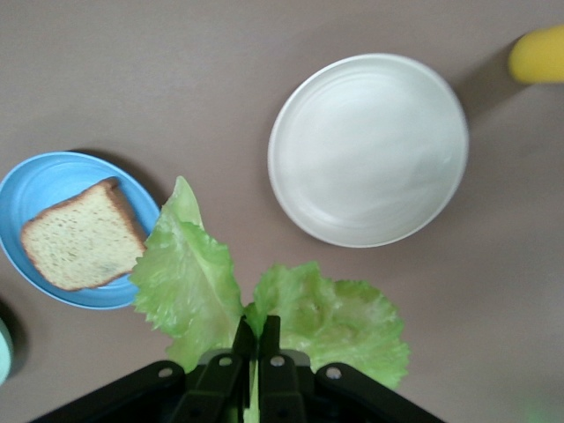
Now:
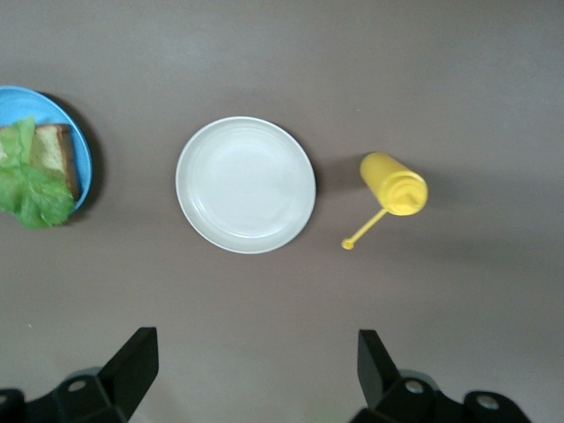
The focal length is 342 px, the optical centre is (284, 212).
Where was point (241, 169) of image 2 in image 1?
[349, 137]
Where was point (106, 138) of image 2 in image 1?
[163, 174]
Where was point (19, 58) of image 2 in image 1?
[26, 121]
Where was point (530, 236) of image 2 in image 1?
out of view
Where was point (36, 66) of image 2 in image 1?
[49, 122]
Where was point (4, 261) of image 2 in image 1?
[105, 364]
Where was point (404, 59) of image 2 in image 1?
out of view
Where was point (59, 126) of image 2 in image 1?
[105, 182]
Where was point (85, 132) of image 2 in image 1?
[137, 176]
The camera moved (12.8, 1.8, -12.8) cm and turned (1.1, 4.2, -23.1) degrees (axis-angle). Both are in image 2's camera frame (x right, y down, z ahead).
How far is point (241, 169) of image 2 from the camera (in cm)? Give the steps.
Same point in image 1: (349, 137)
Lens distortion: small
With the camera's turn undone = (349, 137) rotated by (-1.1, -4.2, 23.1) degrees = (346, 171)
Parallax in x = 346 - 241 = 105 px
Pixels from centre = 346 - 284 = 62 px
Depth = (focal length * move right - pixels from centre * move ahead) / parallax = (342 * 12.8 - 62 * (-12.8)) / 105 = (4377.6 - (-793.6)) / 105 = 5171.2 / 105 = 49.2 cm
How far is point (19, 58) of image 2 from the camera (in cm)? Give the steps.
Same point in image 1: (26, 121)
Lens distortion: small
With the camera's turn undone = (26, 121) rotated by (-1.1, -4.2, 23.1) degrees = (47, 20)
Parallax in y = 20 - 58 = -38 px
Pixels from centre = 20 - 212 = -192 px
Depth = (focal length * move down - pixels from centre * move ahead) / parallax = (342 * 1.8 - (-192) * (-12.8)) / (-38) = (615.6 - 2457.6) / (-38) = -1842 / (-38) = 48.5 cm
